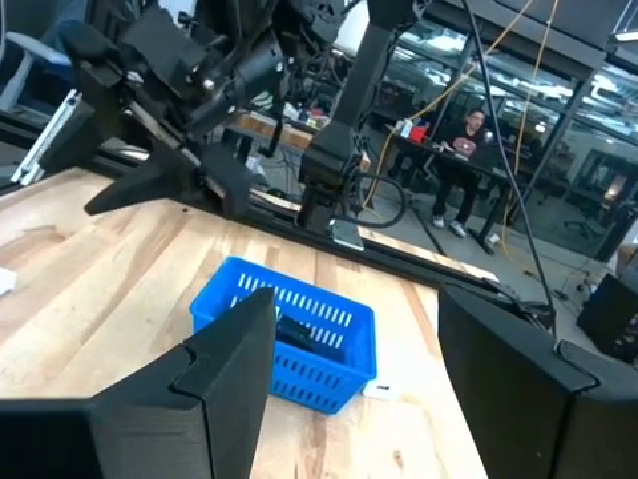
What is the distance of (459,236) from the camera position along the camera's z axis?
413.6 centimetres

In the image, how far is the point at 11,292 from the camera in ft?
1.164

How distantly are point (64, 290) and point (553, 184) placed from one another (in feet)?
16.804

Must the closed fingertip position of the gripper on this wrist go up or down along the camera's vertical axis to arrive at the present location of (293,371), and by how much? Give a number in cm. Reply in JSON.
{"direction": "down", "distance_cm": 8.3}

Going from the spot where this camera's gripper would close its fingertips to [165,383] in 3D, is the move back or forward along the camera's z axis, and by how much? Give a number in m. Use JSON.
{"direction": "back", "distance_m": 0.047}

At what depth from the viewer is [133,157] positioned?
684mm

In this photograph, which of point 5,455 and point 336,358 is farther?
point 336,358

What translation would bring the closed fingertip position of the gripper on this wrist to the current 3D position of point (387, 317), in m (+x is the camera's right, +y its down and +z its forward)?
(0.076, 0.082, 0.444)

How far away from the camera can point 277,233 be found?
65.8cm

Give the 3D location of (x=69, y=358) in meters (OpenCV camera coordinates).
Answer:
(-0.182, 0.087, 0.317)

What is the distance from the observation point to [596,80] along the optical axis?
4.325 meters

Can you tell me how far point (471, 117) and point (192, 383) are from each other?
4.487 metres

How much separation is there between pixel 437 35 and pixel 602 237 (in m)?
2.827

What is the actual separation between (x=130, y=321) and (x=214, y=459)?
1.141 ft

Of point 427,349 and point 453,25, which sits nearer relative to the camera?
point 427,349

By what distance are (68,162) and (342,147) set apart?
0.384 meters

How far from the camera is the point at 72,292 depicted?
38.3 centimetres

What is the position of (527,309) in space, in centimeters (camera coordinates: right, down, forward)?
(33.9, 11.3, 69.7)

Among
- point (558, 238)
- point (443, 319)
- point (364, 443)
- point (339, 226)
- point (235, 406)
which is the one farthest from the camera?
point (558, 238)

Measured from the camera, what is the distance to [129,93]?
12.56 inches

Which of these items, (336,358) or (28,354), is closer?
(28,354)

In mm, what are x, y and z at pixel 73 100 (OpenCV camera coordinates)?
(-327, -185, 576)

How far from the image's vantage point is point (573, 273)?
172.32 inches

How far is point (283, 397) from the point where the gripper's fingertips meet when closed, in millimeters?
269

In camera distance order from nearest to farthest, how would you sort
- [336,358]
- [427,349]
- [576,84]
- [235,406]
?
[235,406], [336,358], [427,349], [576,84]

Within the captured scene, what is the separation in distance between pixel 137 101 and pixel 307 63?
0.162 m

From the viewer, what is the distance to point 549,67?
14.126 ft
